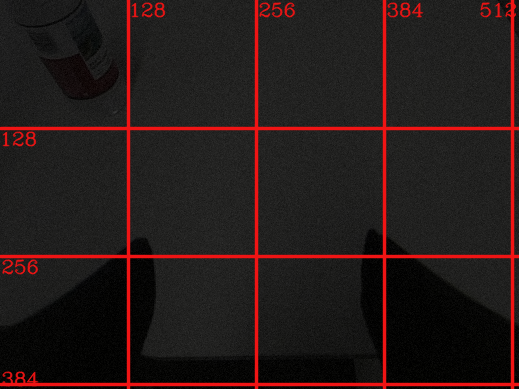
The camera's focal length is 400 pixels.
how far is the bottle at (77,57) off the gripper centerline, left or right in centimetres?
16.6 centimeters to the left
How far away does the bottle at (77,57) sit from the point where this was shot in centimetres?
roughly 38.3 centimeters
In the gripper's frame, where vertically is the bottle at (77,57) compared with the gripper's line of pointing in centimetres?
2.2 centimeters up
